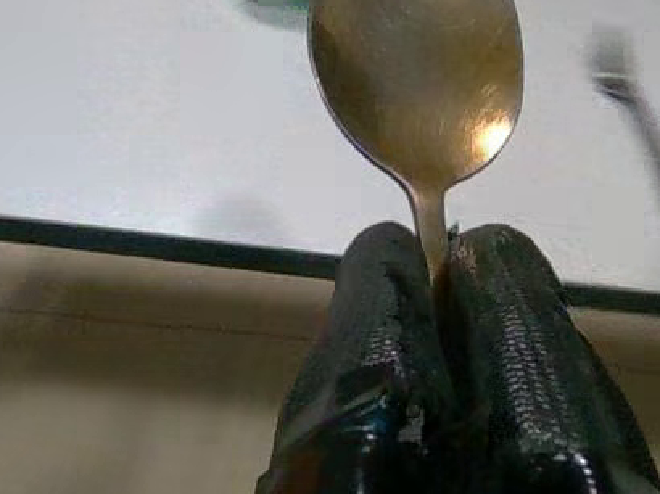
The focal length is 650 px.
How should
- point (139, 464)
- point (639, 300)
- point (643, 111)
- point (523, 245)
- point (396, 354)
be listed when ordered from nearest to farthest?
point (396, 354) < point (523, 245) < point (639, 300) < point (643, 111) < point (139, 464)

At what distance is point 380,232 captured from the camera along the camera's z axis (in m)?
0.10

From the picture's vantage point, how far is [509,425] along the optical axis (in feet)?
0.20

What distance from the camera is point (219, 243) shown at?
0.891 ft

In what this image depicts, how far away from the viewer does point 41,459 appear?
0.92m

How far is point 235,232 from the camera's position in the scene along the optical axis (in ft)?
0.91

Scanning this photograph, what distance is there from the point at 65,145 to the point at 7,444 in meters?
0.76

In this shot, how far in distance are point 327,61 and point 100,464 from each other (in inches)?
35.88

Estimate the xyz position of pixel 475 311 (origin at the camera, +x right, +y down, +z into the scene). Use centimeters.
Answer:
(1.7, 0.7, 7.4)

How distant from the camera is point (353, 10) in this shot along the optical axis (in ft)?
0.39

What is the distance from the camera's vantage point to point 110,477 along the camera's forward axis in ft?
2.96

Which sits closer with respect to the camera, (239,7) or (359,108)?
(359,108)

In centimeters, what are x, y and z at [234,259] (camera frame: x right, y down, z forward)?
(-3.9, 0.5, 27.3)

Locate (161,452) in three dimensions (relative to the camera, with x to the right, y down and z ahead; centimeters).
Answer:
(-22.5, 27.7, 92.4)

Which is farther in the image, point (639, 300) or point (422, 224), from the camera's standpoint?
point (639, 300)

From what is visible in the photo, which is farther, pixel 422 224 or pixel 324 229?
pixel 324 229

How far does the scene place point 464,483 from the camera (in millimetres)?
66

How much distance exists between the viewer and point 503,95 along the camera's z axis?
0.390ft

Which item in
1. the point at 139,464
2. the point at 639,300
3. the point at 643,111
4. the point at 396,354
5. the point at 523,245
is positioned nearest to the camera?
the point at 396,354

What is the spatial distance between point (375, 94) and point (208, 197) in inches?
7.35

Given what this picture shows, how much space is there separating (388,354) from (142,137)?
0.28m

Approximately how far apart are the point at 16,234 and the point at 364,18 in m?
0.21
